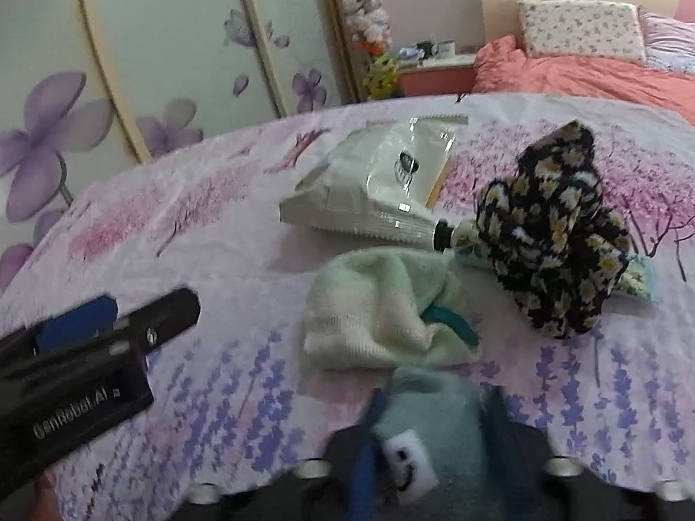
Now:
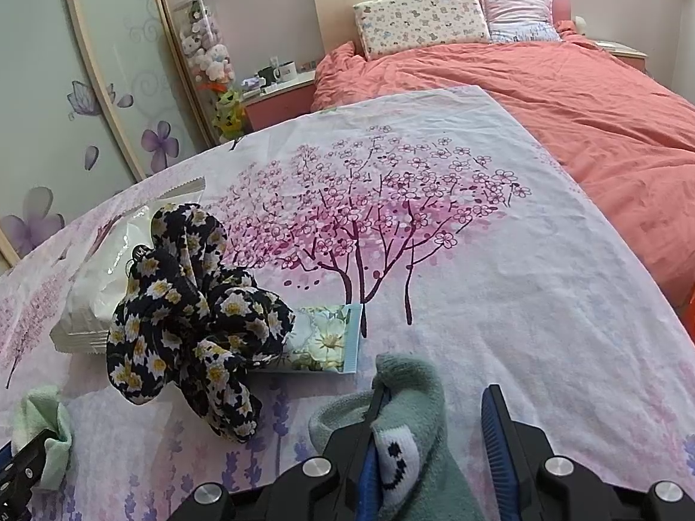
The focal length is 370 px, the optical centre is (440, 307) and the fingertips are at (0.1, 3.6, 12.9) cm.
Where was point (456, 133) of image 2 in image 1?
[677, 150]
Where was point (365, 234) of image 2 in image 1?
[635, 208]
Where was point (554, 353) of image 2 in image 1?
out of view
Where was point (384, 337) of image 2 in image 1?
[669, 286]
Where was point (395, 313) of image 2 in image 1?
[673, 270]
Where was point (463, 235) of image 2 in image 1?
out of view
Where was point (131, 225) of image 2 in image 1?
[393, 132]
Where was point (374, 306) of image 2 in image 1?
[657, 261]
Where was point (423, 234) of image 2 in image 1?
[679, 221]
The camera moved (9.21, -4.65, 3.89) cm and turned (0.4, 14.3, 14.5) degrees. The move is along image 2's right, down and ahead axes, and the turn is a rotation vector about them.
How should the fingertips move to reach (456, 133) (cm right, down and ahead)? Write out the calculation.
In image 1: (677, 150)
Lens distortion: too large to triangulate
Estimated depth ≈ 26.9 cm
Right of the camera ≈ 1.3 cm
Down from the camera ≈ -13.7 cm
From the fingertips = (right, down, depth) - fingertips = (1.3, -13.7, 26.9) - (0.1, 3.6, 12.9) = (1.2, -17.3, 14.0) cm
Between the fingers? no
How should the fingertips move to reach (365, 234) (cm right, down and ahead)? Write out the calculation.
In image 1: (635, 208)
Lens distortion: too large to triangulate
Estimated depth ≈ 19.5 cm
Right of the camera ≈ -4.1 cm
Down from the camera ≈ -3.9 cm
From the fingertips = (right, down, depth) - fingertips = (-4.1, -3.9, 19.5) - (0.1, 3.6, 12.9) = (-4.2, -7.5, 6.6) cm
Between the fingers? no
